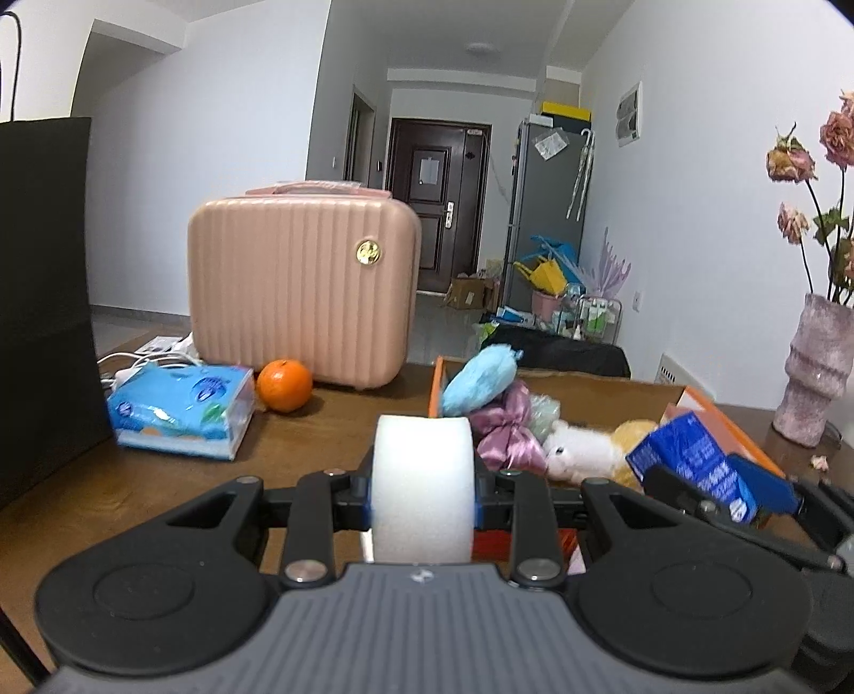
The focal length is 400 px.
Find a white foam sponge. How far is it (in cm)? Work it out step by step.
Location: (425, 470)
Endpoints: (369, 488), (475, 493)
Span in pixels = sqrt((475 - 369)^2 + (493 - 488)^2) = 106 px
Actual span: about 2.9 cm
Depth = focal length * actual span / span in pixels = 400 * 2.9 / 106 = 10.9 cm
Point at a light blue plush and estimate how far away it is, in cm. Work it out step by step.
Location: (481, 379)
Endpoints: (464, 364), (493, 399)
Span in pixels = sqrt((493 - 464)^2 + (399 - 364)^2) = 45 px
Actual span: about 4.1 cm
Depth = focal length * actual span / span in pixels = 400 * 4.1 / 45 = 36.4 cm
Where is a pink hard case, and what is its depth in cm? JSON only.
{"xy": [305, 289], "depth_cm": 45.6}
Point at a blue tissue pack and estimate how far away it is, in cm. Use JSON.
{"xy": [182, 414], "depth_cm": 31.4}
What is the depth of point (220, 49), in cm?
209.4
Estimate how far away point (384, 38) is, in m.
2.90
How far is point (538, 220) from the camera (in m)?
2.80
